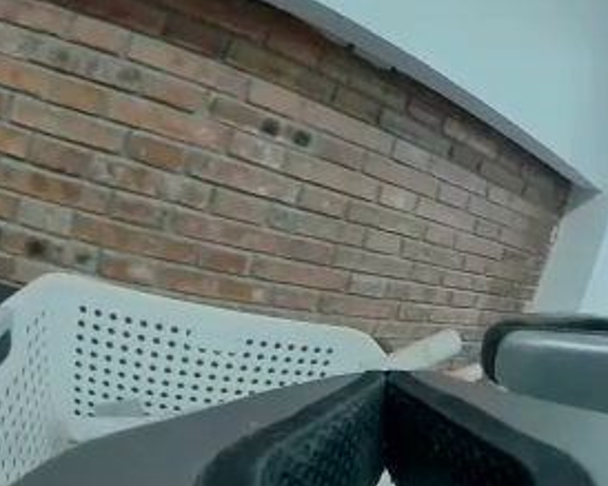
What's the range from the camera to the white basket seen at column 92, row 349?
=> 0.335 m
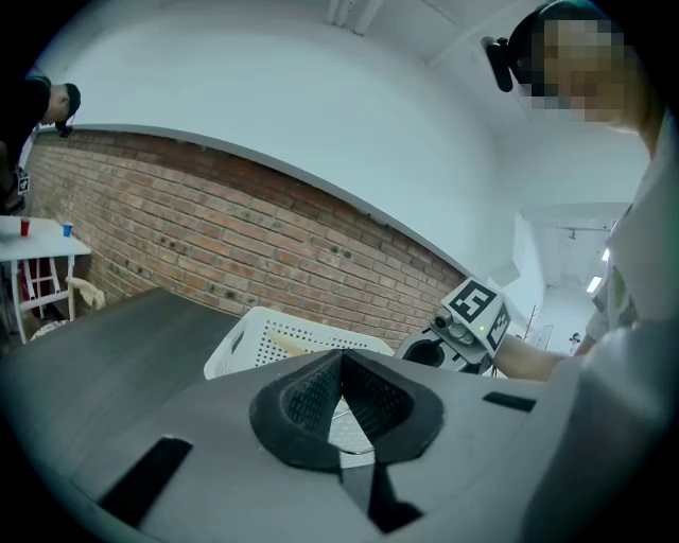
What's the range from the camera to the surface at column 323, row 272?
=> 0.758 m
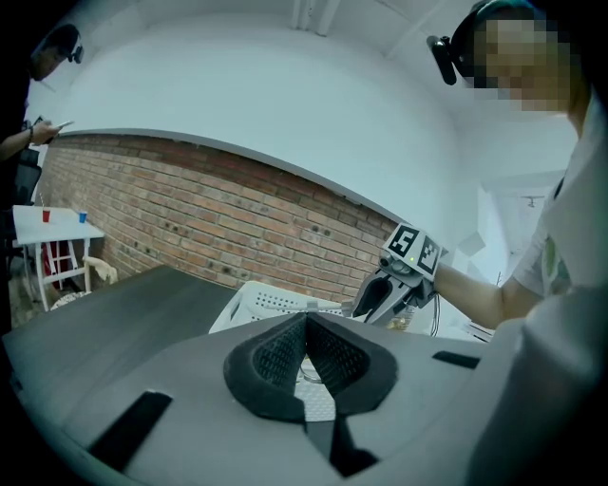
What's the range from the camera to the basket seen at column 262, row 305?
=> 0.383 m
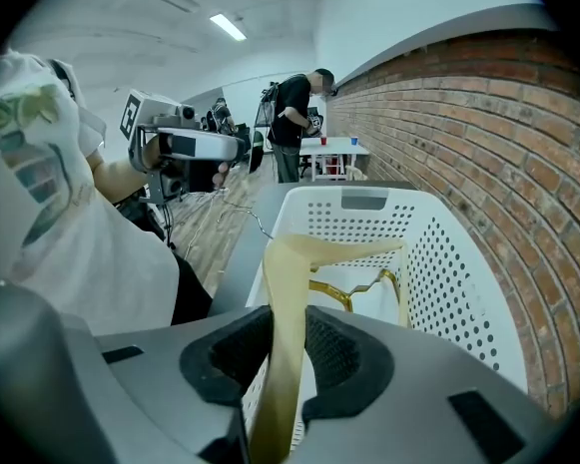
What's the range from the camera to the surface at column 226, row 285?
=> 0.364 m
